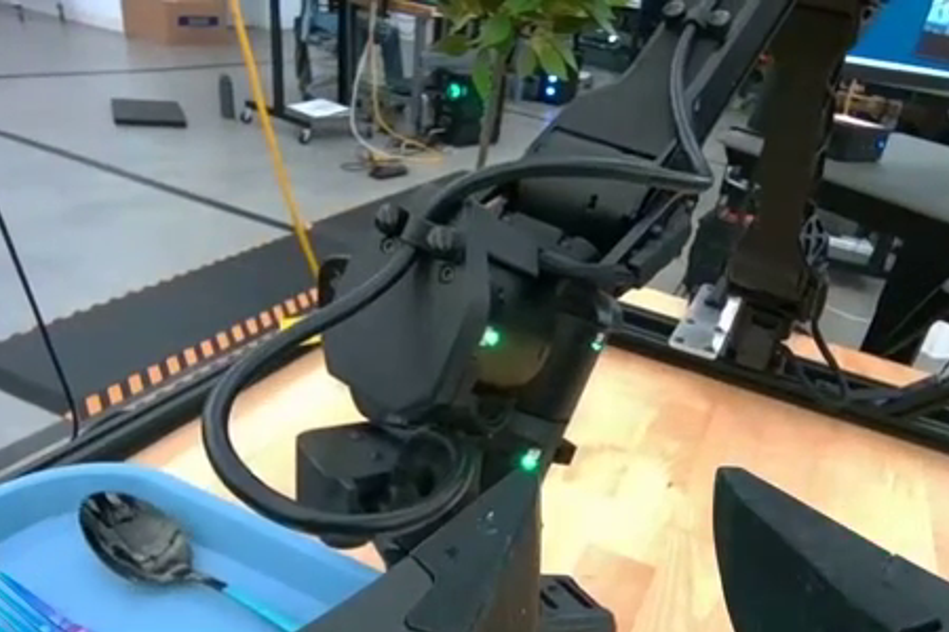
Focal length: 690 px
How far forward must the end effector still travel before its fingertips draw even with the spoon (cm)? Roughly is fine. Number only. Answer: 23
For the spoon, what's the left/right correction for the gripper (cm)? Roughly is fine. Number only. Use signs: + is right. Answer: -25
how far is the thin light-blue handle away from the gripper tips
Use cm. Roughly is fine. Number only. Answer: 33
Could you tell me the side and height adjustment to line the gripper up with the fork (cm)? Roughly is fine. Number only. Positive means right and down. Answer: -30, 16
